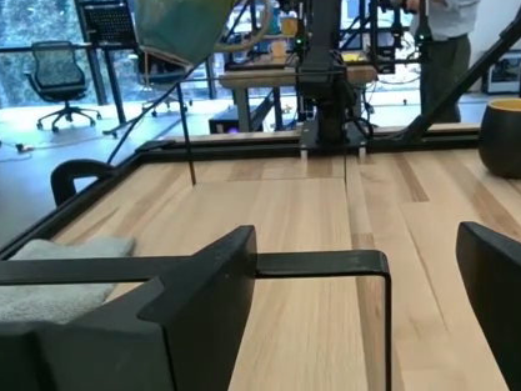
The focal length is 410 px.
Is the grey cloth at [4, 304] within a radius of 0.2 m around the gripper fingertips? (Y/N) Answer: N
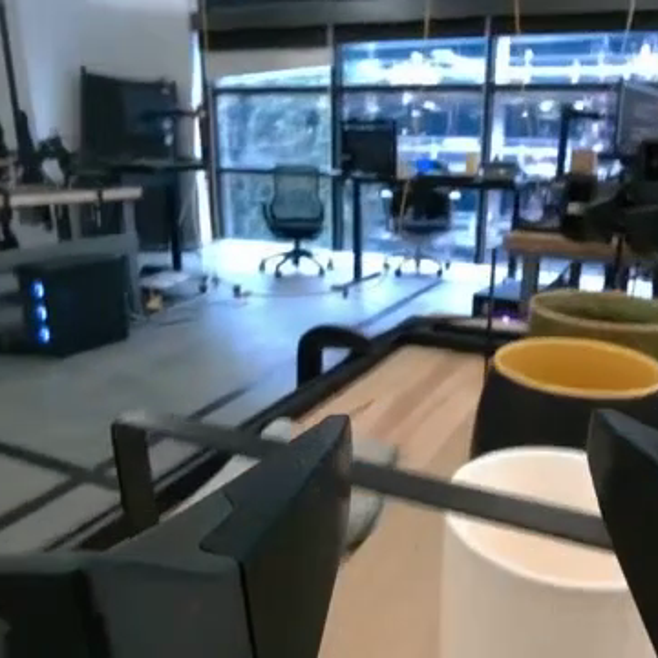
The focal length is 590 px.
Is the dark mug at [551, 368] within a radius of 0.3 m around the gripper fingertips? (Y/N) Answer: Y
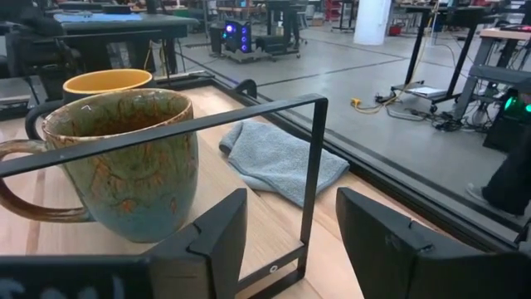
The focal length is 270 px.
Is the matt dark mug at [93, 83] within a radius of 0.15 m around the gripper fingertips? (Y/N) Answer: N
